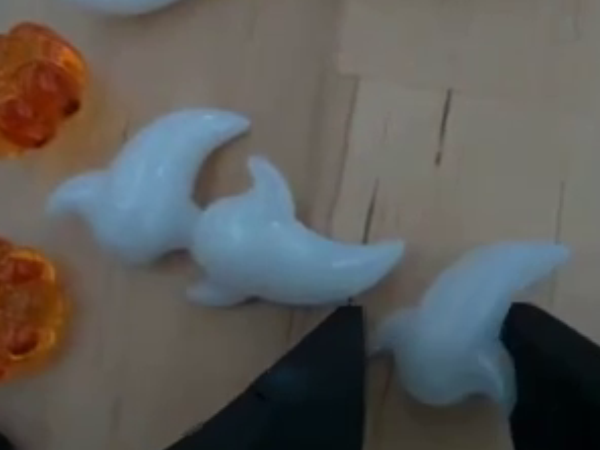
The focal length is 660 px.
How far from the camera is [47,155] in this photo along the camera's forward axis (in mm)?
118

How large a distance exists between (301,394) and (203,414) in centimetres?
4.2

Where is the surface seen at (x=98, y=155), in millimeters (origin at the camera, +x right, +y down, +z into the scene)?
(-34, -12, 118)

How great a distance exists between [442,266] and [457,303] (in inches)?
0.43

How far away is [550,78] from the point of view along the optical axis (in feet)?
0.373

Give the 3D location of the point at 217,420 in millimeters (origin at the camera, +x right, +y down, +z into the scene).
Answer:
(-8, 20, 69)

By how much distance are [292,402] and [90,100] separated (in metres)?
0.072

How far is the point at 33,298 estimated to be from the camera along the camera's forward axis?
0.366 feet

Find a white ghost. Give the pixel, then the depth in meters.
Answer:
(451, 335), 0.101 meters

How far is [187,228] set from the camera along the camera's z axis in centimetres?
11.0

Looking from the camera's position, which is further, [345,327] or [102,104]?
[102,104]

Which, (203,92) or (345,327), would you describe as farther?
(203,92)

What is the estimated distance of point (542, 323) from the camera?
9.6 cm

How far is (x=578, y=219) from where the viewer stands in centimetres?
11.0

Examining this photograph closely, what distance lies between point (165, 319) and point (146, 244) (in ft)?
0.047

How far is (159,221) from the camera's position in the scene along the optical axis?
0.354 ft

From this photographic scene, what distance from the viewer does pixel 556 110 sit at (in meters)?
0.113
